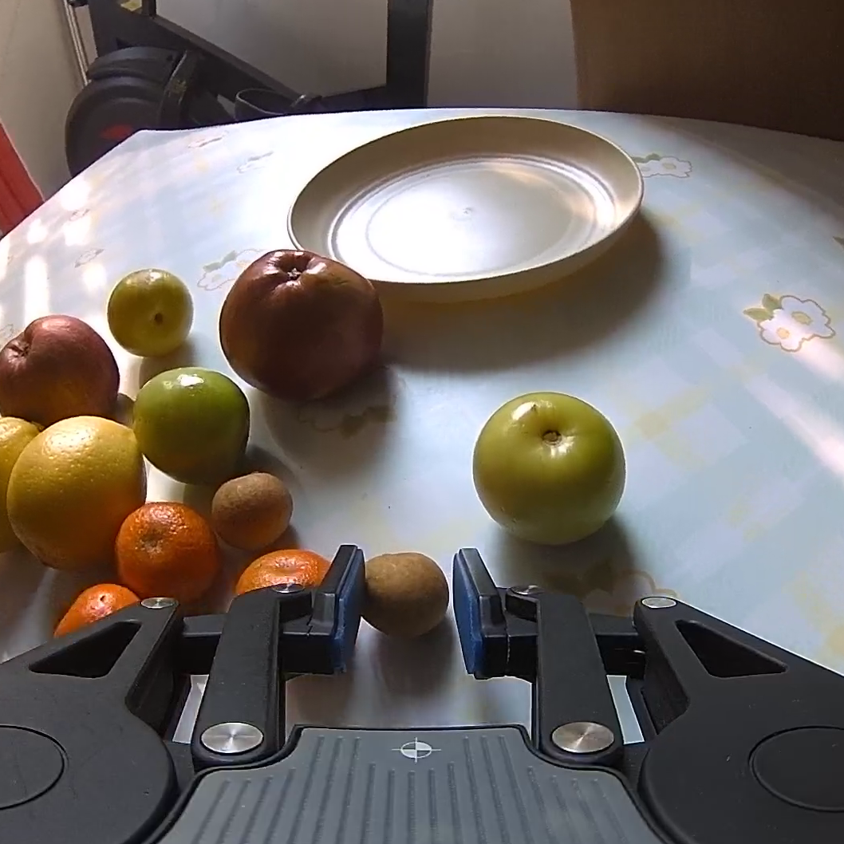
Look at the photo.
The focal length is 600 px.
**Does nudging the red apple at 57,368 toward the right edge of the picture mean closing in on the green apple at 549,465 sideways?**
Yes

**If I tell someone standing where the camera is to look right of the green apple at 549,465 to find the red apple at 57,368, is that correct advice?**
No

